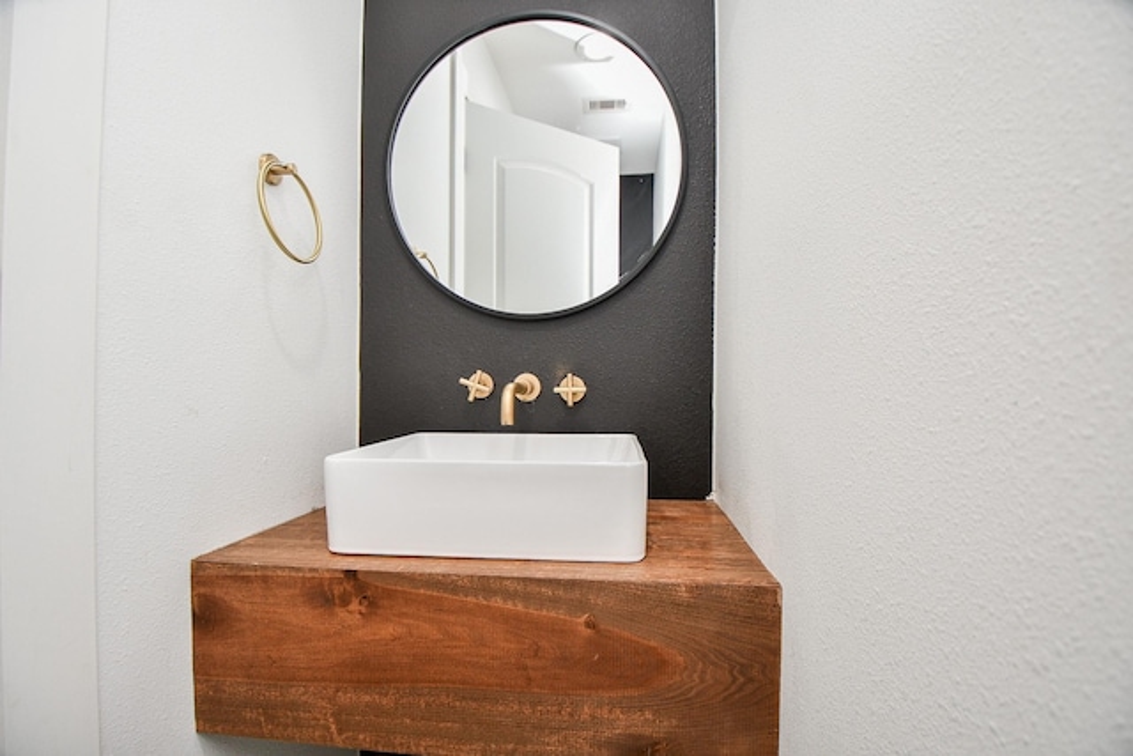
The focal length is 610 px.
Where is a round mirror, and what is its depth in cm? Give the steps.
Location: (535, 167)
Edge pixels: (450, 291), (624, 43)
Apparent size = √((624 - 450)² + (291 - 43)²) = 303 px
Real size ≈ 64.0 cm
Depth = focal length × real size / apparent size = 610 × 64.0 / 303 = 128.8 cm
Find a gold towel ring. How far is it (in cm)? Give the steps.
Location: (273, 179)
Edge pixels: (266, 153), (310, 261)
Apparent size = √((310 - 266)² + (261 - 153)²) = 117 px
Real size ≈ 19.3 cm
Depth = focal length × real size / apparent size = 610 × 19.3 / 117 = 100.6 cm
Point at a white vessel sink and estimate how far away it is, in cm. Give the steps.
Location: (489, 498)
Edge pixels: (326, 498), (645, 494)
Apparent size = √((645 - 326)² + (498 - 494)²) = 319 px
Real size ≈ 44.8 cm
Depth = focal length × real size / apparent size = 610 × 44.8 / 319 = 85.7 cm
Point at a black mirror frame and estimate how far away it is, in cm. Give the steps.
Location: (680, 131)
Edge pixels: (542, 319), (549, 11)
Apparent size = √((549 - 542)² + (319 - 11)²) = 308 px
Real size ≈ 63.9 cm
Depth = focal length × real size / apparent size = 610 × 63.9 / 308 = 126.6 cm
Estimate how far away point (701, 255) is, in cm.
125.8
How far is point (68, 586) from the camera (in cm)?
74.6
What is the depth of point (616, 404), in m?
1.274
